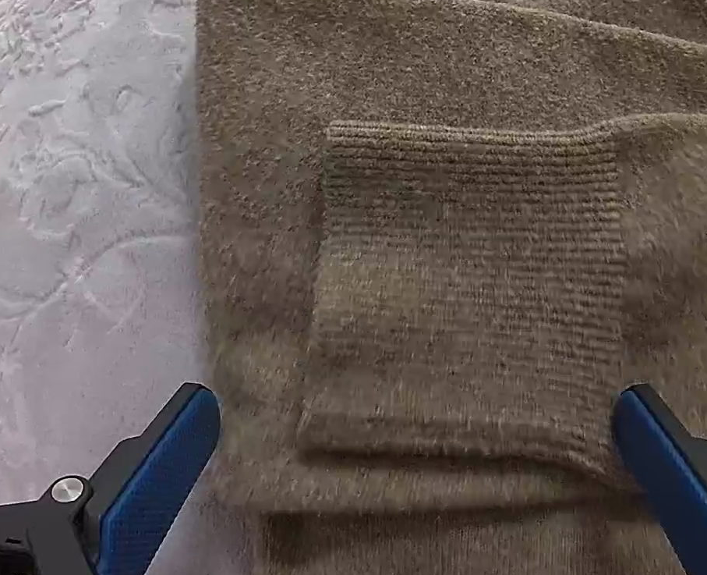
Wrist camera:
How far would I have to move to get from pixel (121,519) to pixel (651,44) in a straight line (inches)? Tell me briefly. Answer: 6.9 inches
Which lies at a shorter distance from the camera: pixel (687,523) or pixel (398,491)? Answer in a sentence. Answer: That's pixel (687,523).
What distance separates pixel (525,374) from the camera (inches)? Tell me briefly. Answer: Approximately 4.5 inches.
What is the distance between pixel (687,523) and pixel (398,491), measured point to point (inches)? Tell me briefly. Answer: ~2.7 inches
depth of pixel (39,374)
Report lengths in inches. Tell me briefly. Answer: Looks like 6.0 inches.
